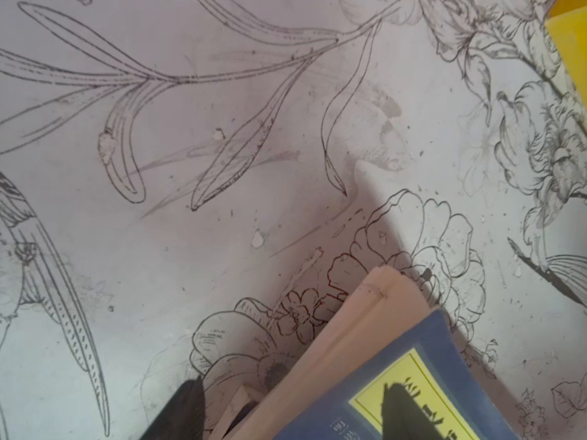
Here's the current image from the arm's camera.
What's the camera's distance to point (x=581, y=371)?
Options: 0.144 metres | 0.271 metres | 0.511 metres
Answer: 0.271 metres
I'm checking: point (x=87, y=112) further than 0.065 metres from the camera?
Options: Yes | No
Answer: Yes
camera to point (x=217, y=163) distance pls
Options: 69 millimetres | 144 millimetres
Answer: 144 millimetres
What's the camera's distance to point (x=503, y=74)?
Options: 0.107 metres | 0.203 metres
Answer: 0.203 metres
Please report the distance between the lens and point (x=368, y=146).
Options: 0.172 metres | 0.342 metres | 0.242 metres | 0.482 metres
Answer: 0.172 metres
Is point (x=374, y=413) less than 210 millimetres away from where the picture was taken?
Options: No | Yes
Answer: Yes
